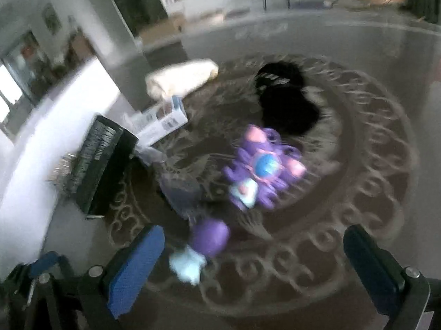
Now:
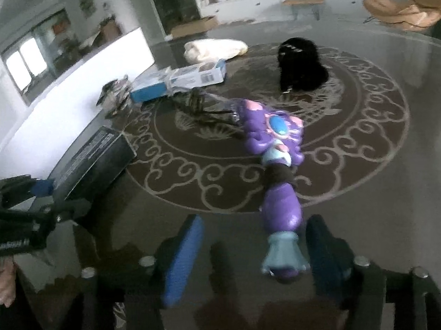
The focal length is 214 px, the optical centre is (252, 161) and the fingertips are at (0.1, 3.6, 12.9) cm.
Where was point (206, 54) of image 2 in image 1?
[171, 88]
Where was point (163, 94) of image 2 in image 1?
[131, 156]
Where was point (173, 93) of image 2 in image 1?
[139, 154]
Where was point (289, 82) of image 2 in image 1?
[275, 127]
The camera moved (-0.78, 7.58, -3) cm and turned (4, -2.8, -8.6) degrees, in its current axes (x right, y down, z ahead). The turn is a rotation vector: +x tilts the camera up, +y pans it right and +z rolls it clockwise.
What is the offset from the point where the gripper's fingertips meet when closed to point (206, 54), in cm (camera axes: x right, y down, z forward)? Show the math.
In image 1: (171, 88)
Lens distortion: too large to triangulate
Estimated depth ~ 29.2 cm
Right of the camera ~ -7.1 cm
Down from the camera ~ -16.4 cm
From the fingertips = (right, down, depth) - fingertips = (-7.1, -16.4, 29.2) - (0.1, 3.6, 12.9) = (-7.2, -20.0, 16.3) cm
Is that point where the fingertips would close? no
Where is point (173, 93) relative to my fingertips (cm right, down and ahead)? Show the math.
In image 1: (139, 154)
Lens distortion: large, but it mostly cancels out here
Without the rotation = (139, 154) rotated by (-4, 2.8, 8.6) degrees = (153, 153)
Shift in y = 153 - 93 = 60 px
Pixels from centre = 153 - 161 = -8 px
Depth = (focal length * move down - pixels from centre * move ahead) / shift = (214 * 7.58 - (-8) * (-3)) / 60 = (1622.12 - 24) / 60 = 1598.12 / 60 = 26.6 cm
Right of the camera ~ -10.8 cm
Down from the camera ~ -9.3 cm
From the fingertips = (right, down, depth) - fingertips = (-10.8, -9.3, 26.6) - (0.1, 3.6, 12.9) = (-10.9, -12.9, 13.7) cm
Is that point where the fingertips would close? no
